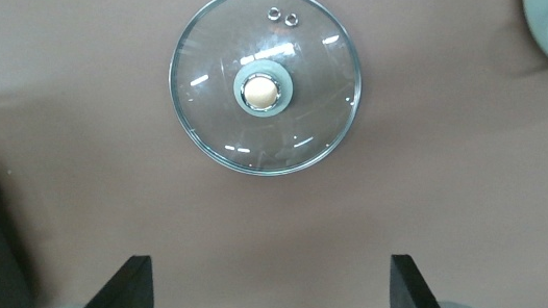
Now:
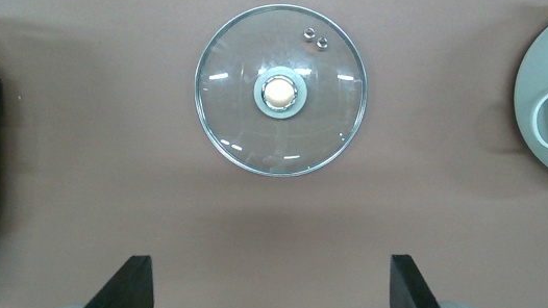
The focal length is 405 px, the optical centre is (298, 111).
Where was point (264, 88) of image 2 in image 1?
[243, 91]
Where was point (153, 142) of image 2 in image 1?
[155, 174]
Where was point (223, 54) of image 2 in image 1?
[191, 64]
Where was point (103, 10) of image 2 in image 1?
[53, 59]
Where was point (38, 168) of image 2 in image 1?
[55, 232]
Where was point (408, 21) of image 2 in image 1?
out of view
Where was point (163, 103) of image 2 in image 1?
[149, 134]
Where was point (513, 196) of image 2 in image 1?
out of view
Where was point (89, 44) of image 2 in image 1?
[53, 98]
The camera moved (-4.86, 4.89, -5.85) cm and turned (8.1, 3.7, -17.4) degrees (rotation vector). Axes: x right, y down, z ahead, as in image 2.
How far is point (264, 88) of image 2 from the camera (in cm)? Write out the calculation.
In image 1: (243, 91)
Lens distortion: small
Without the rotation = (243, 91) rotated by (-8.1, -3.7, 17.4) degrees = (216, 128)
Disparity in x = 216 − 264 = -48 px
Pixels from centre = 216 − 298 = -82 px
Depth = (focal length × move right − pixels from centre × move ahead) / disparity = (405 × (-4.86) − (-82) × (-5.85)) / (-48) = (-1968.3 − 479.7) / (-48) = -2448 / (-48) = 51.0 cm
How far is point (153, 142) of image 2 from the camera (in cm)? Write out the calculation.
In image 1: (155, 174)
Lens distortion: small
Without the rotation = (155, 174) rotated by (-8.1, -3.7, 17.4) degrees = (99, 183)
Disparity in x = 99 − 153 = -54 px
Pixels from centre = 99 − 298 = -199 px
Depth = (focal length × move right − pixels from centre × move ahead) / disparity = (405 × (-4.86) − (-199) × (-5.85)) / (-54) = (-1968.3 − 1164.15) / (-54) = -3132.45 / (-54) = 58.0 cm
